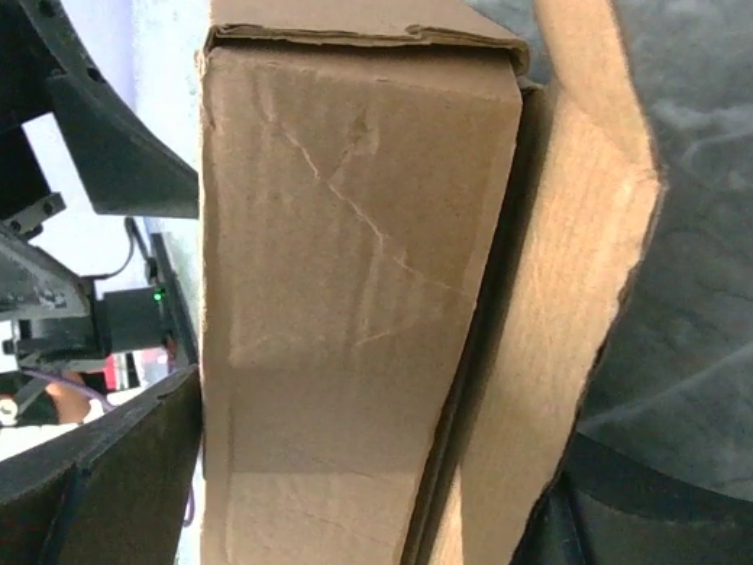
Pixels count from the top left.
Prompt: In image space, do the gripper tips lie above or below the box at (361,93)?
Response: Below

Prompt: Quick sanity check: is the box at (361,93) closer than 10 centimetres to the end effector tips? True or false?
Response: True

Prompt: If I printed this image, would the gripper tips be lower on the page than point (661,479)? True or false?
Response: False

